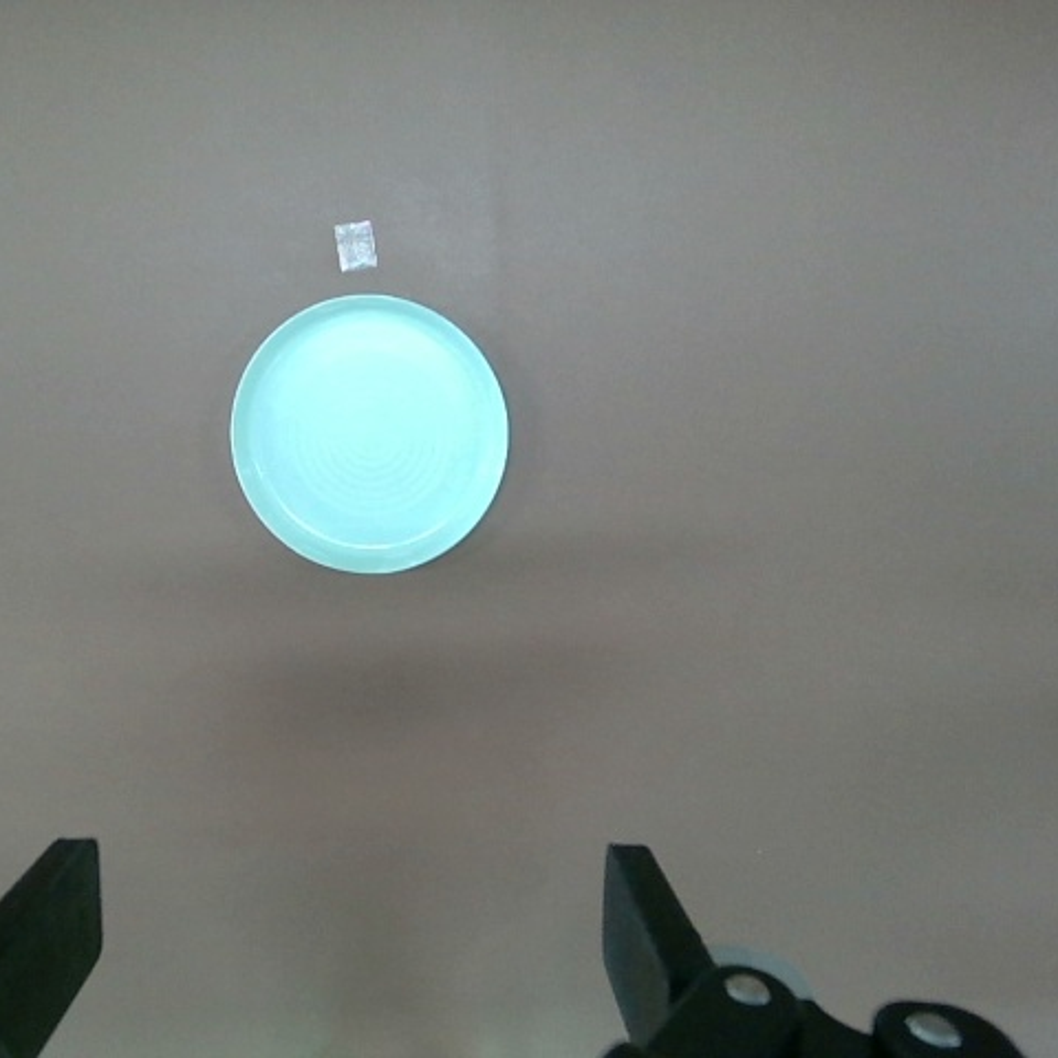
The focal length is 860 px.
How wide does the plate measure, in cm?

My estimate is 18.5 centimetres.

